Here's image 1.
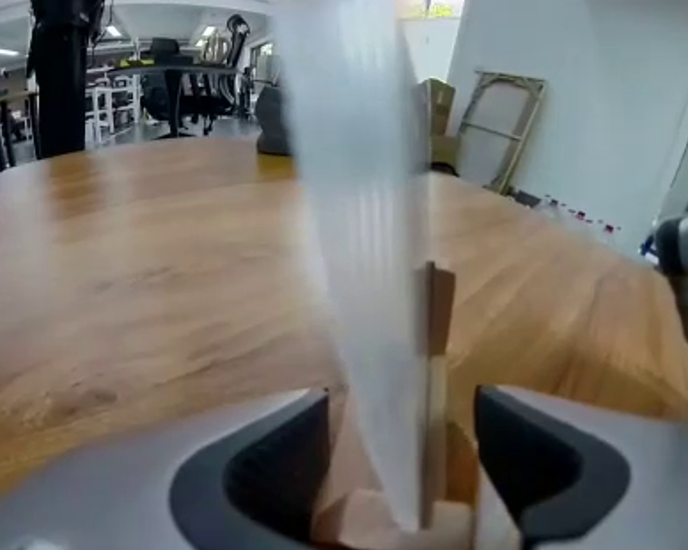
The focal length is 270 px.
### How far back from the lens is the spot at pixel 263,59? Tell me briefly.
Looks like 4.80 m.

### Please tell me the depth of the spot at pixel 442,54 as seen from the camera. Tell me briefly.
Somewhere near 2.56 m.

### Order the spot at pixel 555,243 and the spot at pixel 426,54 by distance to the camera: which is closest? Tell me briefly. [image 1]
The spot at pixel 555,243 is closest.

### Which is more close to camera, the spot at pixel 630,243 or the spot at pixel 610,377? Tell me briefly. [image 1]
That would be the spot at pixel 610,377.

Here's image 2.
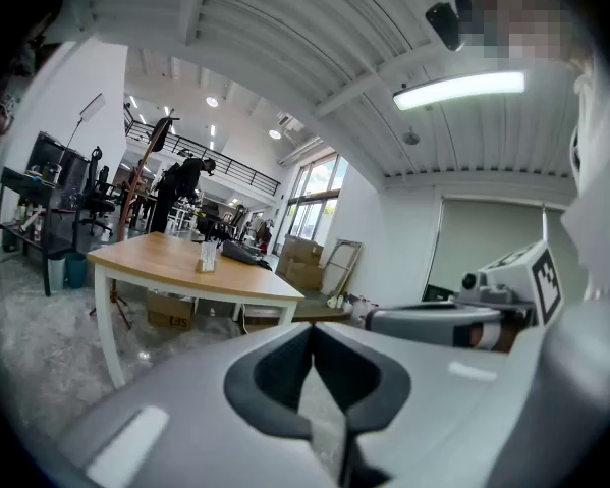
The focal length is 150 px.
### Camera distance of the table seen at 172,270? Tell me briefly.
About 0.55 m.

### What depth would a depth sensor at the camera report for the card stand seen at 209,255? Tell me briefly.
0.71 m from the camera.

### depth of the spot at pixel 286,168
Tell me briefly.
I'd estimate 6.94 m.

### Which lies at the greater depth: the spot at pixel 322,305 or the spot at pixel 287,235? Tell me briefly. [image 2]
the spot at pixel 287,235

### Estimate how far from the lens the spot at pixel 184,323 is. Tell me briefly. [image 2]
1.06 m or so.

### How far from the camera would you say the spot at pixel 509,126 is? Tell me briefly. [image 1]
Somewhere near 1.89 m.

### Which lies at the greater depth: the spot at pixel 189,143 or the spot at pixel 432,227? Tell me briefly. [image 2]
I'd go with the spot at pixel 189,143.

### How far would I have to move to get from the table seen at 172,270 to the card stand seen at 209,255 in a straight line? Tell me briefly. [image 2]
Around 0.20 m, point to point.

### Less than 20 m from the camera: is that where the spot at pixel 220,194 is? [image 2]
yes

